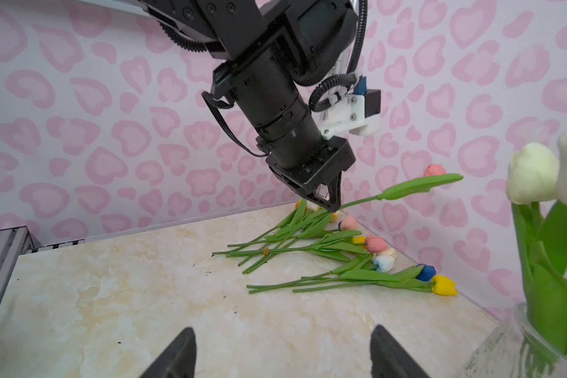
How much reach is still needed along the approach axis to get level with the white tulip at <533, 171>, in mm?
approx. 103 mm
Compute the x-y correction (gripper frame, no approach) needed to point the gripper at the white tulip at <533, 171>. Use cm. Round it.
18 cm to the right; 3 cm up
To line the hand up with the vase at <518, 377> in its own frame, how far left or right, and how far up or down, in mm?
170 mm to the right; 94 mm down
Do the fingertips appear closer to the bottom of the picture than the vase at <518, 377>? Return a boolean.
false
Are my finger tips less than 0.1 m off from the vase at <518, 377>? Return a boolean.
false
